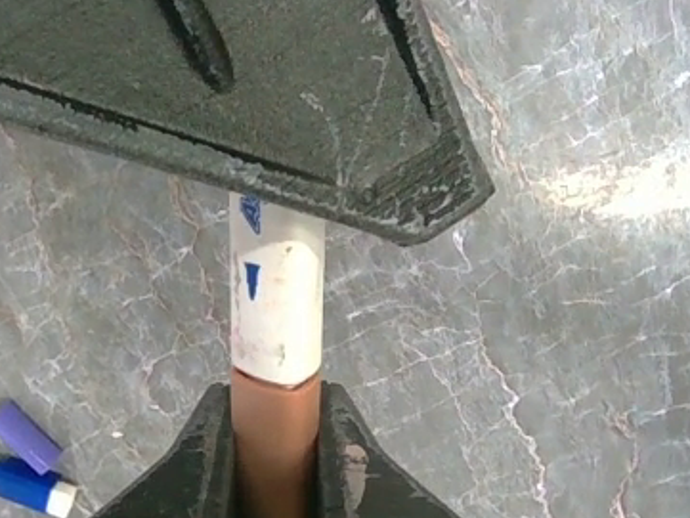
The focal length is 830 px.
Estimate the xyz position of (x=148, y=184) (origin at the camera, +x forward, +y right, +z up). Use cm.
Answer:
(28.6, -6.9, 2.6)

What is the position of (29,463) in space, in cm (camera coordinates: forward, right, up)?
(31.8, -12.7, -8.2)

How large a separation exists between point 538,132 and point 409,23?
0.19 meters

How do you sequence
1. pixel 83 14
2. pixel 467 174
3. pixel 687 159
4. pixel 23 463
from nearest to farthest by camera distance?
pixel 83 14, pixel 467 174, pixel 687 159, pixel 23 463

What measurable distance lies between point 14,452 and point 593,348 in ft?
0.74

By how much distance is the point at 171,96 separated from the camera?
0.09 metres

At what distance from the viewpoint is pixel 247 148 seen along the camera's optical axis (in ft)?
0.29

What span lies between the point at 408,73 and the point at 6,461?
28.2 centimetres

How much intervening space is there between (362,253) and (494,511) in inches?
4.35

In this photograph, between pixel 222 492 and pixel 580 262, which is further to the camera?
pixel 580 262

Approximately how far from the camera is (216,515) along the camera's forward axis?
87 millimetres

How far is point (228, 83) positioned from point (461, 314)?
0.21m

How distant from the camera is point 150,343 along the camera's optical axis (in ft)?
0.99

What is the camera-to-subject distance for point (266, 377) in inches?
4.22

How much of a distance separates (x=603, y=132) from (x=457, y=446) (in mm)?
120

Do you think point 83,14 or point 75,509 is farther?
point 75,509

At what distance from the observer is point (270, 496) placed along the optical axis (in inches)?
4.34

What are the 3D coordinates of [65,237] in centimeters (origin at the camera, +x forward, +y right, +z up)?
(29.4, -10.1, 0.8)

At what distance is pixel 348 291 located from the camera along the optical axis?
0.29m

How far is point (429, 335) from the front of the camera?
292 millimetres

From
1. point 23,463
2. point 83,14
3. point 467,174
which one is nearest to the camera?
point 83,14

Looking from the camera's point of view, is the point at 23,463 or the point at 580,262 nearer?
the point at 580,262

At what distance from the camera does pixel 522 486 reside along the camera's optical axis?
30.5 cm
